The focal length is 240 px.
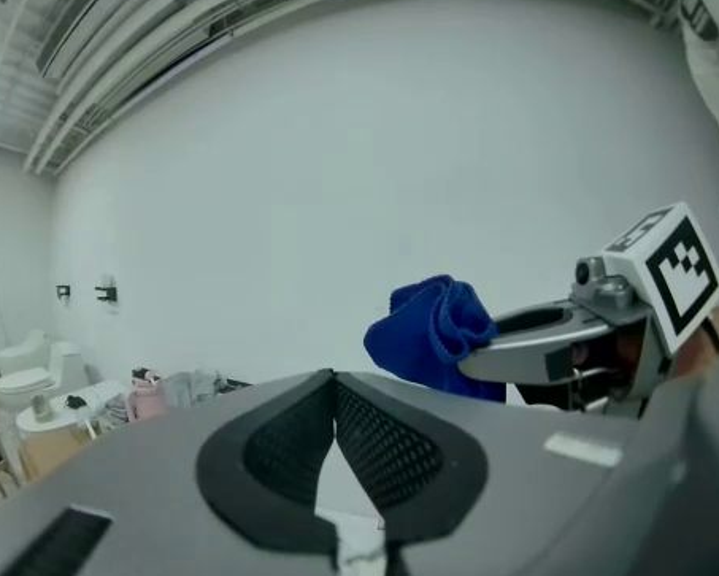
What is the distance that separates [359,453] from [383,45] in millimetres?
1301

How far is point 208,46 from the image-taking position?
2.617ft

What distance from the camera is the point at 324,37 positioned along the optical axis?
0.78 metres

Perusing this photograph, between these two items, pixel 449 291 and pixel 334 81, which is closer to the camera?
pixel 449 291

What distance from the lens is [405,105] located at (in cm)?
76.2

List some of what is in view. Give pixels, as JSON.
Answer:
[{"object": "cloth", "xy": [434, 334]}]

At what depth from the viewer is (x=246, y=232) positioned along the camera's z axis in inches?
36.66

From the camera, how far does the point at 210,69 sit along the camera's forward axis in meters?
0.92

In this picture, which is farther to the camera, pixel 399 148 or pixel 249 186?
pixel 249 186

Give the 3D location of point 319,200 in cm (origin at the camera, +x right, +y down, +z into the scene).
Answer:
(-14.7, -33.1, 85.7)

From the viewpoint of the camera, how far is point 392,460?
75 millimetres

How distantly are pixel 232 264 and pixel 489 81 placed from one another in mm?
1320

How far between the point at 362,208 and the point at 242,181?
0.58 m

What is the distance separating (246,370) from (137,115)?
2066 mm

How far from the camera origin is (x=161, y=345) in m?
1.10

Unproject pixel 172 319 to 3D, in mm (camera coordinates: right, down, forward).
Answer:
(-995, 202, 1064)

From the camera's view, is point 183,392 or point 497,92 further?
point 183,392

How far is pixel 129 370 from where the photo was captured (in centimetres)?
119.9
